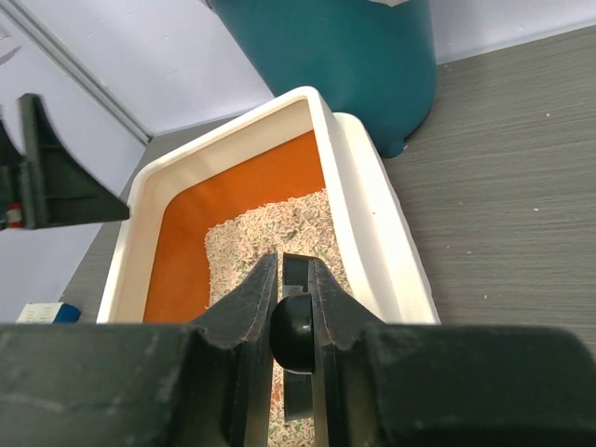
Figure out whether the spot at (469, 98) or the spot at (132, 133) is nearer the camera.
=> The spot at (469, 98).
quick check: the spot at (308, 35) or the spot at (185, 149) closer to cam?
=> The spot at (308, 35).
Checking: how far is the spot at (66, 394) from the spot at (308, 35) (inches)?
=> 14.6 inches.
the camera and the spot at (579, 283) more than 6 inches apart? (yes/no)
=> Yes.
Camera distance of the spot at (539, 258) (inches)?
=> 13.1 inches.
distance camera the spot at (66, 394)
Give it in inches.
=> 1.2 inches.
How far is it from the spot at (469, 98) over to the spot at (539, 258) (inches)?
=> 9.8 inches.
